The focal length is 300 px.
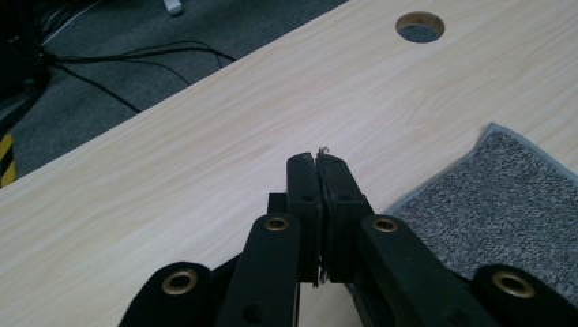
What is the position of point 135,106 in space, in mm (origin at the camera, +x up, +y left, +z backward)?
(220, 593, -1138)

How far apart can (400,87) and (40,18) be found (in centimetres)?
191.8

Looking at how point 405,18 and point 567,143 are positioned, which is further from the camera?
point 405,18

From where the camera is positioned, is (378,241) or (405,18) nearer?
(378,241)

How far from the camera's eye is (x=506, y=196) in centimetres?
22.2

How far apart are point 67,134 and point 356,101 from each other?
4.057 feet

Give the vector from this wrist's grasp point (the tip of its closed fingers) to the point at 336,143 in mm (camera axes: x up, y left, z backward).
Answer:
(25, -32, -148)

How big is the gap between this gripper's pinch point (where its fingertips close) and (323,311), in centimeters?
13.0

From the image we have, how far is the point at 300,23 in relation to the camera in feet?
4.070

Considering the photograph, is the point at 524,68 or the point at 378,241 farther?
the point at 524,68

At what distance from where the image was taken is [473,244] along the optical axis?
209mm

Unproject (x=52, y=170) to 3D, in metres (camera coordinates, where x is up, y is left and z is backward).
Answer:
(-0.007, 0.231, -0.286)

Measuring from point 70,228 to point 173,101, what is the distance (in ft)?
0.492

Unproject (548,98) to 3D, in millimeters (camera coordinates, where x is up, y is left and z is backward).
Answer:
(57, -226, -256)

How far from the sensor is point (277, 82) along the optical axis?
30.3cm

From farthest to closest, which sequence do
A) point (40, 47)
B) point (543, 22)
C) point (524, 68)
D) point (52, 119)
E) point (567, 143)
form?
point (40, 47) → point (52, 119) → point (543, 22) → point (524, 68) → point (567, 143)

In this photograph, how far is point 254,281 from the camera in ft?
0.180

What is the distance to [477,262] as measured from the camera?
204 millimetres

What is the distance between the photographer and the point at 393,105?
272mm

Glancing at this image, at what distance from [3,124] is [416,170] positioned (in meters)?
1.527

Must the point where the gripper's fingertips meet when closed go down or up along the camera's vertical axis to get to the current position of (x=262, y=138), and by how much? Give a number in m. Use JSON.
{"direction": "up", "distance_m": 0.031}

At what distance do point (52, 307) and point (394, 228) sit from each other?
0.276 metres

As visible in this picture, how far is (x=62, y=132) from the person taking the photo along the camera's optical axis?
3.690 feet

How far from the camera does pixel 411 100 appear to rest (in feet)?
0.895

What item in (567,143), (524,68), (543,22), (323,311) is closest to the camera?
(323,311)

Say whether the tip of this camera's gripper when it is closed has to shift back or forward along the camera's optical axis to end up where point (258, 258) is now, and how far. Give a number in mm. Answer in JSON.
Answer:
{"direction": "back", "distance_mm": 53}

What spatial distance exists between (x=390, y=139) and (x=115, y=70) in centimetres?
134.0
